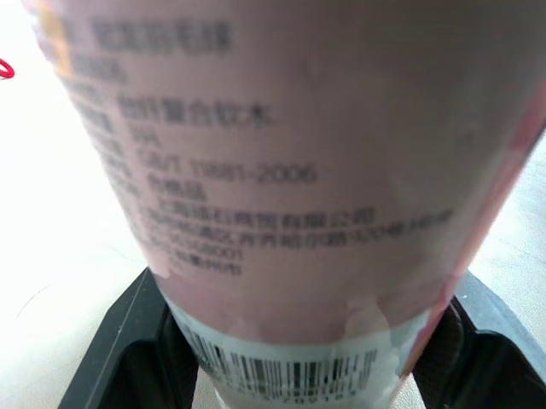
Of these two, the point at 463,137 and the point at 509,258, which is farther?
the point at 509,258

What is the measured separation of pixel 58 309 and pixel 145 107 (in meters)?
0.093

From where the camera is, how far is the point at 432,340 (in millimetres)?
66

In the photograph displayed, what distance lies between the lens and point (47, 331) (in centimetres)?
9.8

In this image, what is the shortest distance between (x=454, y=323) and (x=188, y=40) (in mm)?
63

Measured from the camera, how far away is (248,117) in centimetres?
3.6

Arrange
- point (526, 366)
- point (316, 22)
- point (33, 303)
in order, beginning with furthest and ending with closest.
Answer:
1. point (33, 303)
2. point (526, 366)
3. point (316, 22)

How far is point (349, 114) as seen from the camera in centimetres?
3.5

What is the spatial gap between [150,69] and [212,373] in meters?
0.055

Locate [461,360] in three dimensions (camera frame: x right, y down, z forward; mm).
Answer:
(34, 29, 61)

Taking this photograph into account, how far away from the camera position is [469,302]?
0.063 m

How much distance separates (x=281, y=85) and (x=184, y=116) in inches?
0.45

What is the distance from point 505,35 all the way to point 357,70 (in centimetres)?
1.6

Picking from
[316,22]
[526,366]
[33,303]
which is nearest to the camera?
[316,22]

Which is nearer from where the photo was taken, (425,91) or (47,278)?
(425,91)

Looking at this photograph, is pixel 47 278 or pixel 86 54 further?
pixel 47 278

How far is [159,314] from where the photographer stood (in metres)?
0.063

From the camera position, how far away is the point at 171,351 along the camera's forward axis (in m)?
0.063

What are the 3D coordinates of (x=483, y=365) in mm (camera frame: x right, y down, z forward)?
(38, 30, 61)

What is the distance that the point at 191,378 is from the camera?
0.070m

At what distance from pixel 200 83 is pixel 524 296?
11.8 cm

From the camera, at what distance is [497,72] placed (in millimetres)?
36

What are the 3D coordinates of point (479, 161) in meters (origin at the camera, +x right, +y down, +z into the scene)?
(0.026, -0.005, 0.042)
